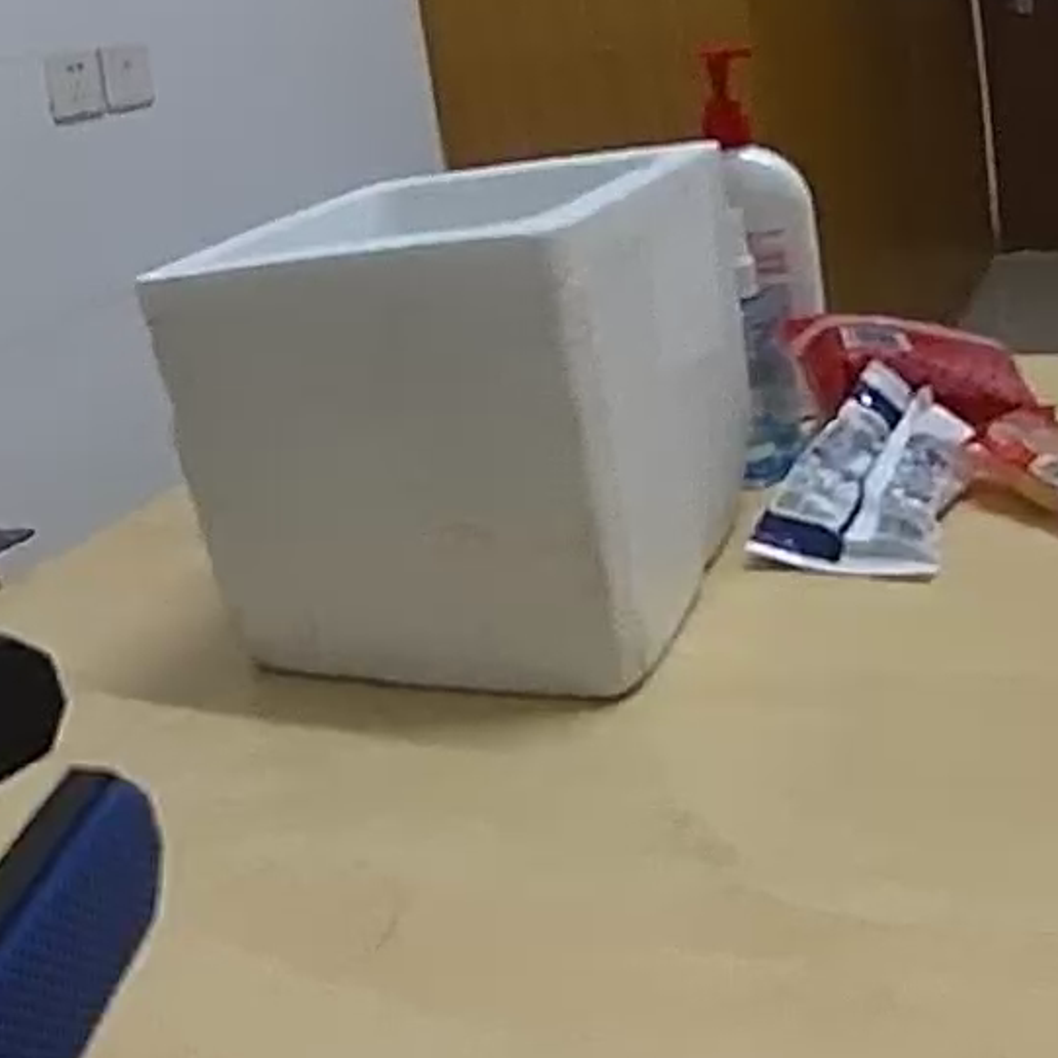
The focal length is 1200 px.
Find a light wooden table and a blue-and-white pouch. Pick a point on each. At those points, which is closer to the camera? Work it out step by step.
Light wooden table: pixel (1043, 867), depth ~ 28.7 cm
Blue-and-white pouch: pixel (871, 477), depth ~ 49.4 cm
Depths: 28.7 < 49.4
Answer: light wooden table
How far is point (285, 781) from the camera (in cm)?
37.4
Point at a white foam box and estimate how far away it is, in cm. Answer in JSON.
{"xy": [467, 418], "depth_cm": 37.4}
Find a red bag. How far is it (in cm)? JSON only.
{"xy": [906, 360], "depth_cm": 54.4}
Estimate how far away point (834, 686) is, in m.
0.389
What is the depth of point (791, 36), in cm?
199.6
